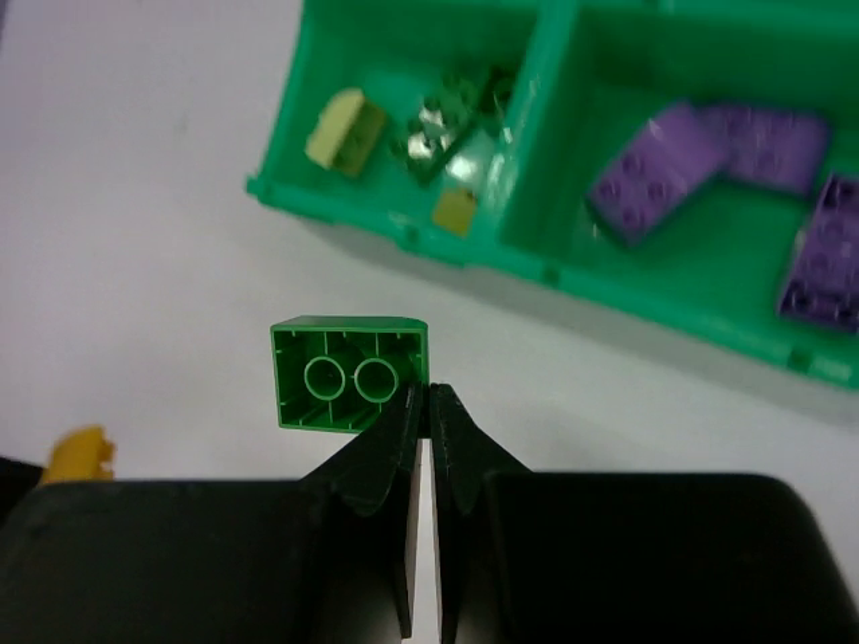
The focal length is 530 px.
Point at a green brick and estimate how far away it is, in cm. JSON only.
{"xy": [341, 368], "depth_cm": 15.6}
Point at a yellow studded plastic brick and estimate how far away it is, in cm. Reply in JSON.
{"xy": [82, 456], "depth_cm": 20.1}
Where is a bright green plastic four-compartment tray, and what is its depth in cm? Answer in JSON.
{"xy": [600, 63], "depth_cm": 25.2}
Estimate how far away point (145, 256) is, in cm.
42.1
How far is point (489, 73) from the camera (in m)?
0.28
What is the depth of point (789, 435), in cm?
23.9
